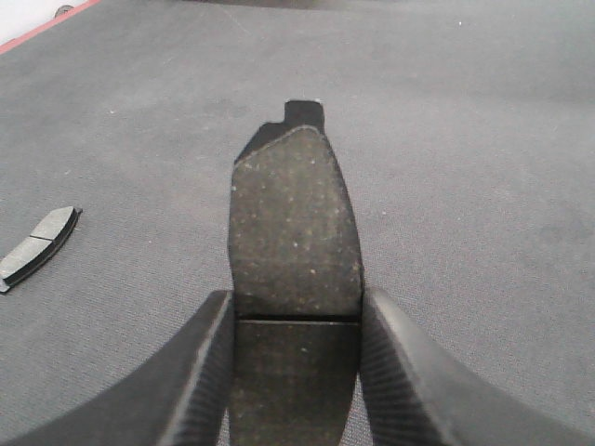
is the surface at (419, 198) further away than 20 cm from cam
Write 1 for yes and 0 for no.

1

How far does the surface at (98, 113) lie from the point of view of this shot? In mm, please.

681 mm or so.

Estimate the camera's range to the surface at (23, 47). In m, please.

Estimated at 0.909 m.

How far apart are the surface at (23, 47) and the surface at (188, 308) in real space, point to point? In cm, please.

77.4 cm or so.

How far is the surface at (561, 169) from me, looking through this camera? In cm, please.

About 49.9 cm.

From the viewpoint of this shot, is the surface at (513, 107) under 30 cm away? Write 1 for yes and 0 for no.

0

